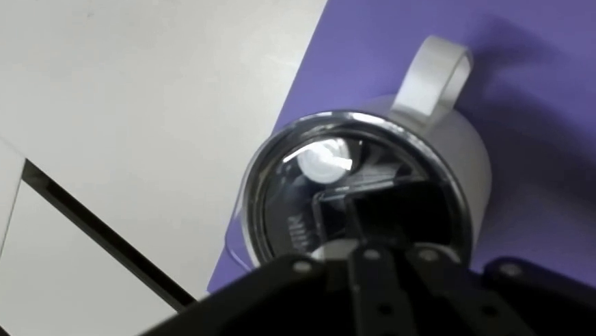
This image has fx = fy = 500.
[INFO] round lid position in the image: column 283, row 215
[INFO] sensor-to-spot at pixel column 319, row 127 distance: 183 mm
[INFO] sensor-to-spot at pixel column 199, row 79 distance: 316 mm
